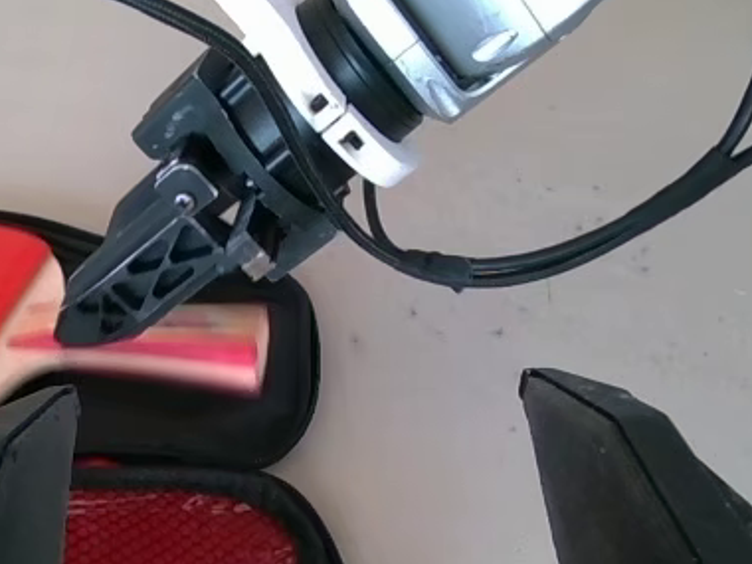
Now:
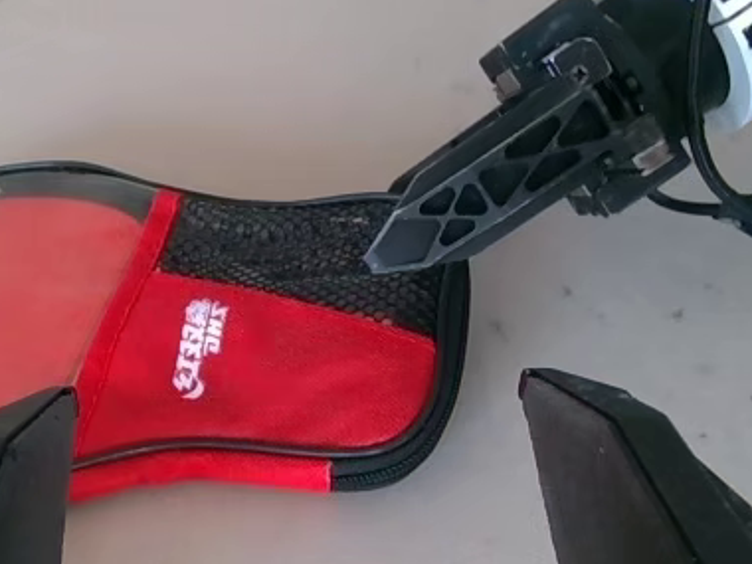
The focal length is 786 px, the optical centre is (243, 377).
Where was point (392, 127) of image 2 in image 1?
hidden
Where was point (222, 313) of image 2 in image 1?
hidden
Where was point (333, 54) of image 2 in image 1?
hidden
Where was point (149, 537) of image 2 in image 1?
hidden
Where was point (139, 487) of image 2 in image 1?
hidden
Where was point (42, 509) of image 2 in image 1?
on the gripper
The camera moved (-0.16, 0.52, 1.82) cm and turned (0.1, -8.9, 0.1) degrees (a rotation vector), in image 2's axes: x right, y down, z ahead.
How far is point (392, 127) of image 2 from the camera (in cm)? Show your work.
Match in image 1: hidden, so can't triangulate
Estimated depth ≈ 39.2 cm
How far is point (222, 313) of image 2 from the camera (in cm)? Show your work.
Match in image 1: hidden, so can't triangulate
Estimated depth ≈ 27.4 cm
